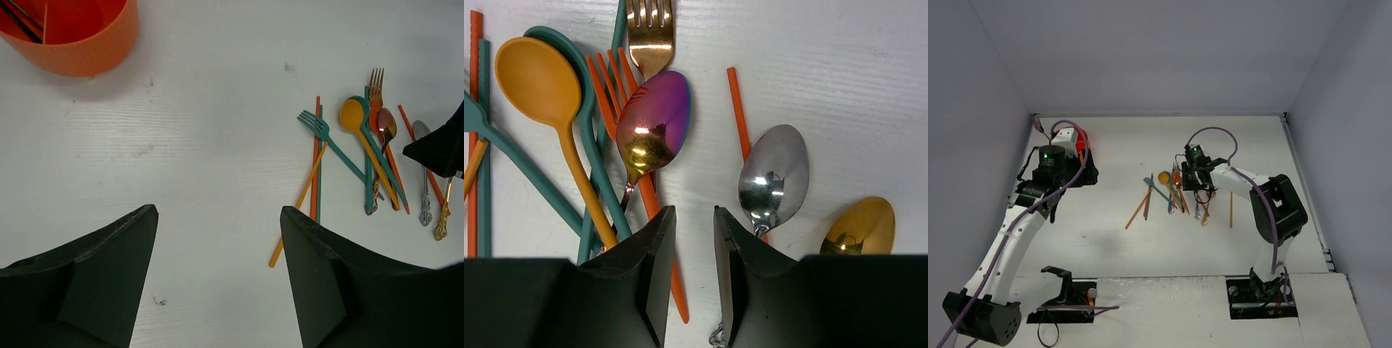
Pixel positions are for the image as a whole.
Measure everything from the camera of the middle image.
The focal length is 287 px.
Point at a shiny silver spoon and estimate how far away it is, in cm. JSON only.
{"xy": [774, 174], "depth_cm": 14.4}
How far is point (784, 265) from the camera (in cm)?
7.2
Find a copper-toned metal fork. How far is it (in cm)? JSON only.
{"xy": [650, 36], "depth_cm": 13.9}
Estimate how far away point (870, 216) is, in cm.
14.8
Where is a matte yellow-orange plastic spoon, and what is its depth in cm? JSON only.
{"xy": [536, 77], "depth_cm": 14.2}
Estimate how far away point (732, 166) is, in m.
0.158
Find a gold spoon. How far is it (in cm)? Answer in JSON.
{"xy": [859, 228], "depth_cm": 14.8}
